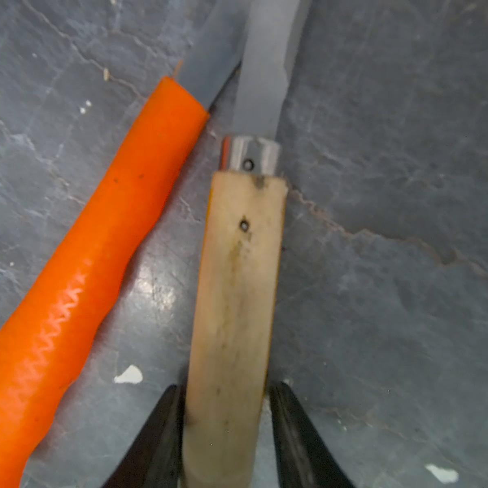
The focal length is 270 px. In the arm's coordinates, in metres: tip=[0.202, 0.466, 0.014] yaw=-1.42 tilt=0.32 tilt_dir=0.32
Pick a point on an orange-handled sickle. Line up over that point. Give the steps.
Orange-handled sickle: at (0, 415)
Where the gripper would land: (230, 399)
Gap right in the image ~ -0.068 m
Gap up in the image ~ 0.004 m
Image right, in the arm's axes = (cos(yaw), sin(yaw)) = (cos(-1.42), sin(-1.42)) = (0.150, -0.989)
Image up, in the arm's axes = (-sin(yaw), cos(yaw)) = (0.989, 0.150)
Move = gap right * image right + gap up * image up = -0.068 * (0.150, -0.989) + 0.004 * (0.989, 0.150) = (-0.006, 0.068) m
Goal = tip + move = (0.202, 0.466) + (-0.006, 0.068) = (0.196, 0.534) m
Length of the move = sqrt((-0.006)**2 + 0.068**2) = 0.068 m
Lined up before the move (within 0.02 m)? 0.068 >= 0.02, so no
